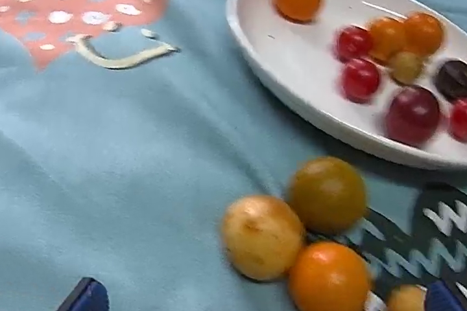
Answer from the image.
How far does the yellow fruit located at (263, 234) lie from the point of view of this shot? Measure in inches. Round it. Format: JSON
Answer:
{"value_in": 6}
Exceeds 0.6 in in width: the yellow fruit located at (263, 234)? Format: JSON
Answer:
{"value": true}
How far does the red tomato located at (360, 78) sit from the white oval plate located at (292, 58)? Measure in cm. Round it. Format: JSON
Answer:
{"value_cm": 6}
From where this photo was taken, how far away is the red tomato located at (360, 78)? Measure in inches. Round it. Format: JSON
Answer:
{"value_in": 10}
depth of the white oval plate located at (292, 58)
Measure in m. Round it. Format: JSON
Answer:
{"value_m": 0.29}
